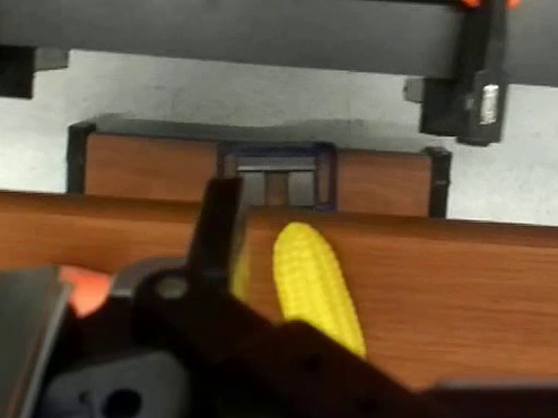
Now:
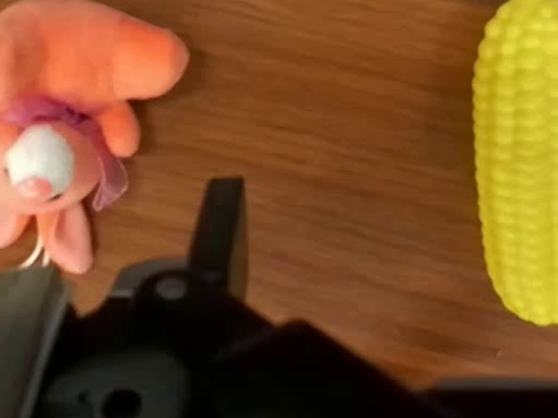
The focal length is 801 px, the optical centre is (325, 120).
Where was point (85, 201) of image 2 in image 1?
hidden
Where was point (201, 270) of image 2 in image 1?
on the gripper
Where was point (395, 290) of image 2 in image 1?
hidden
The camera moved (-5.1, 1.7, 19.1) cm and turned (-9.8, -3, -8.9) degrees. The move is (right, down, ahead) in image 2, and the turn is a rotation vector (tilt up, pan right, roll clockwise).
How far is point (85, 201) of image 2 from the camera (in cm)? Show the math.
Match in image 1: hidden, so can't triangulate
Depth ≈ 25.0 cm
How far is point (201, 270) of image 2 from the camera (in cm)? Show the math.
Match in image 1: it moves with the camera, so can't triangulate
Depth ≈ 11.7 cm
